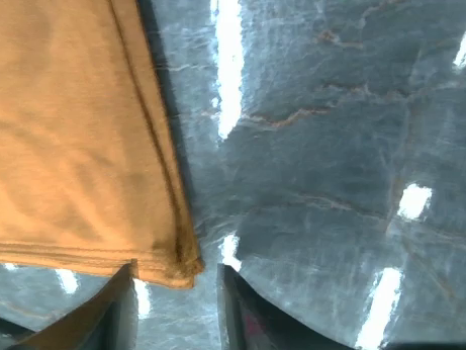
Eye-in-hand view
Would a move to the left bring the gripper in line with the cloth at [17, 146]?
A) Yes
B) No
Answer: A)
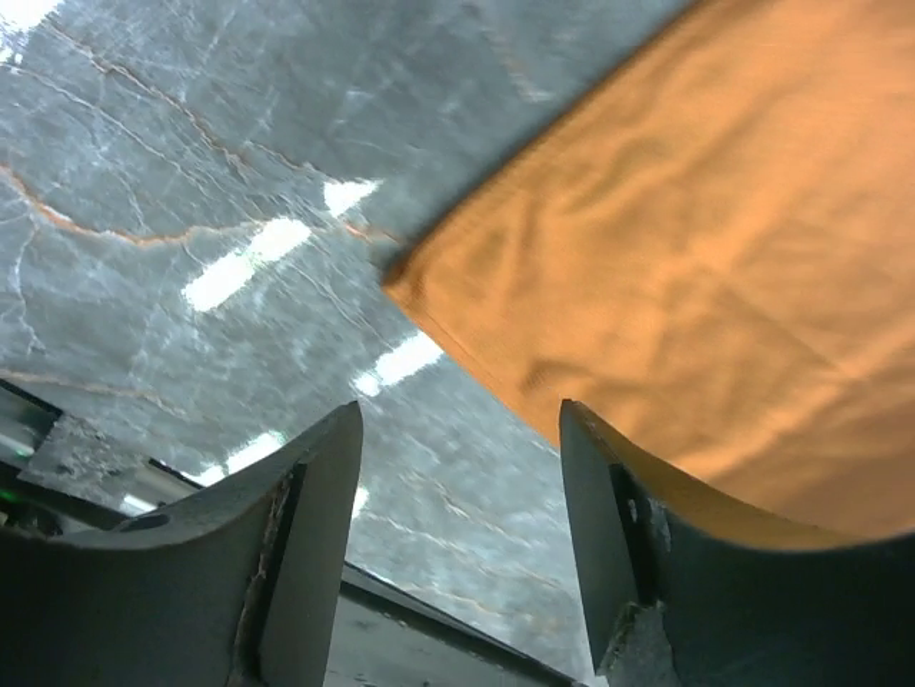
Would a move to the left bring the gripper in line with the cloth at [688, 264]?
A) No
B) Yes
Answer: A)
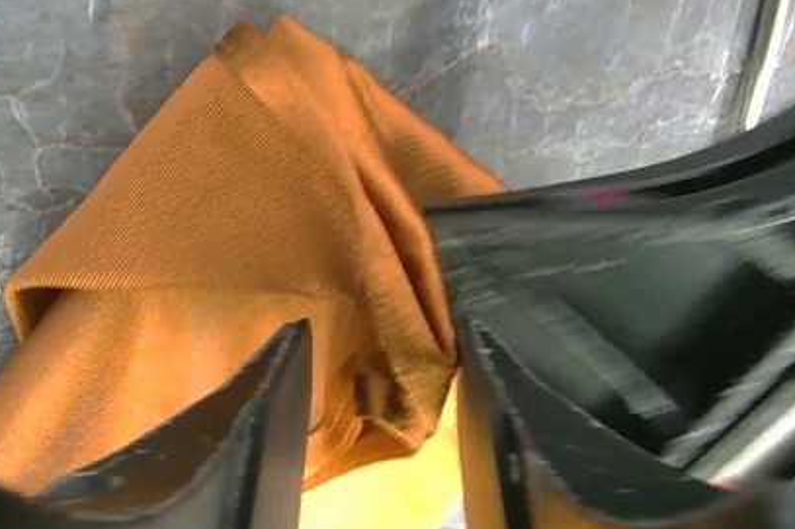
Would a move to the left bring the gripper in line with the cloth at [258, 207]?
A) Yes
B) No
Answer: A)
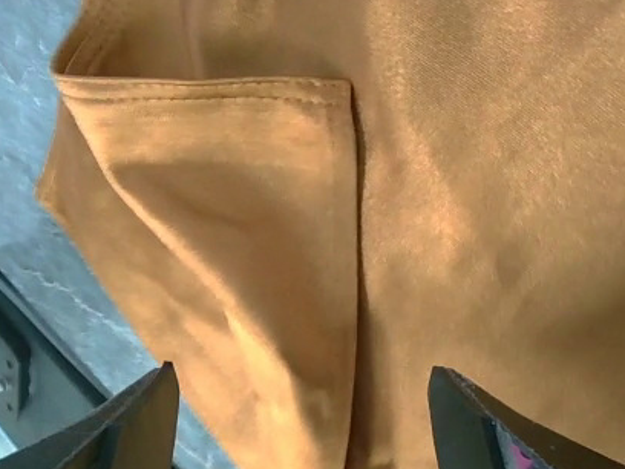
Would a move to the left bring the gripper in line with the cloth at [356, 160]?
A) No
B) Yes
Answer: A)
